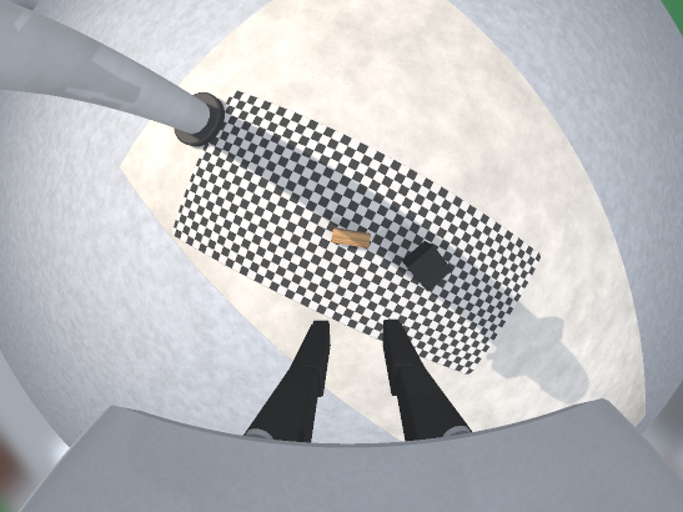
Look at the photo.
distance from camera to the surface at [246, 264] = 0.421 meters
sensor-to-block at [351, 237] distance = 0.385 meters
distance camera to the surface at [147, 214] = 1.108 meters
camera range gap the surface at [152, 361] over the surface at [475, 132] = 0.896 meters
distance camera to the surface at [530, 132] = 0.364 meters
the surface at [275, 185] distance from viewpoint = 0.397 meters
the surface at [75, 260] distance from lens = 1.172 meters
